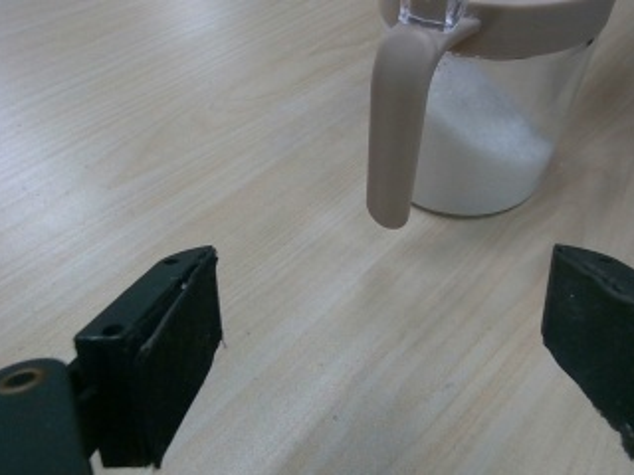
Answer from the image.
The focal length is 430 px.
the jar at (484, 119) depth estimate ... 0.15 m
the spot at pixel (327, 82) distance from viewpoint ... 0.28 m
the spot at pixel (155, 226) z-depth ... 0.20 m
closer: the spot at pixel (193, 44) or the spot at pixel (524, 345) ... the spot at pixel (524, 345)
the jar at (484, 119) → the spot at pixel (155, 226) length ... 0.15 m
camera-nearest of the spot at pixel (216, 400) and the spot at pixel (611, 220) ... the spot at pixel (216, 400)
